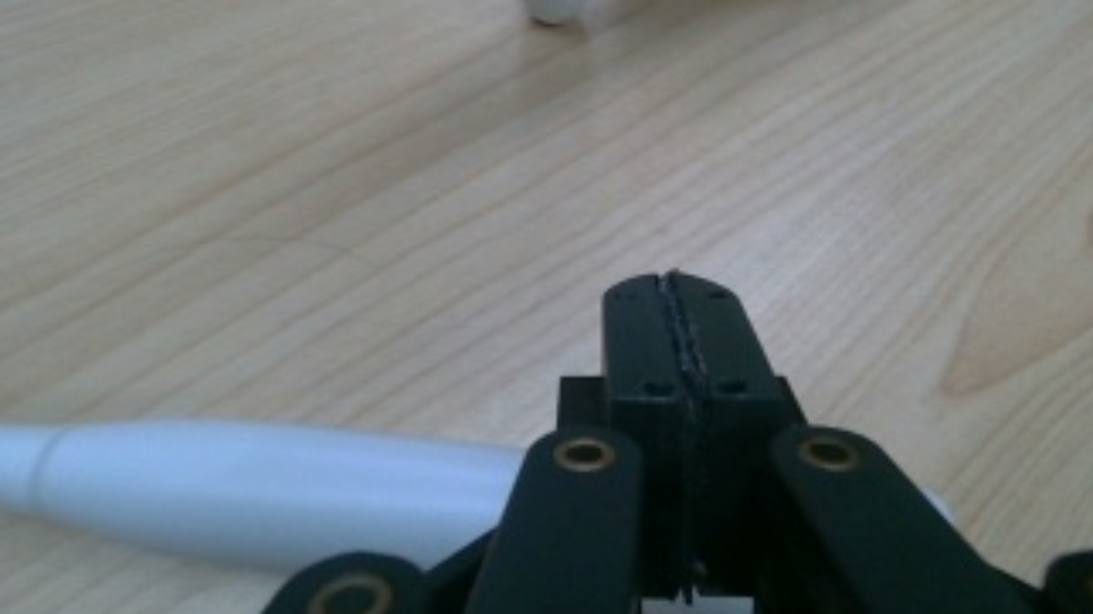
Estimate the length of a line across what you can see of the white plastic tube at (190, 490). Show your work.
Physical span ≈ 2.2 cm
Edges: (186, 550), (196, 422)
Span in pixels = √((196 − 186)² + (550 − 422)²) = 128 px
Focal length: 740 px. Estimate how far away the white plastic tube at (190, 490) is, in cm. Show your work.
Depth = focal length × physical span ÷ span in pixels = 740 × 2.2 ÷ 128 = 12.7 cm
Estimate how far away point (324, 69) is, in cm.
18.2
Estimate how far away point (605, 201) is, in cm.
16.9
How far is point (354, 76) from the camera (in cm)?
18.1
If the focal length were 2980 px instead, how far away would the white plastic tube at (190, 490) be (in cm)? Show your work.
Depth = focal length × physical span ÷ span in pixels = 2980 × 2.2 ÷ 128 = 51.2 cm
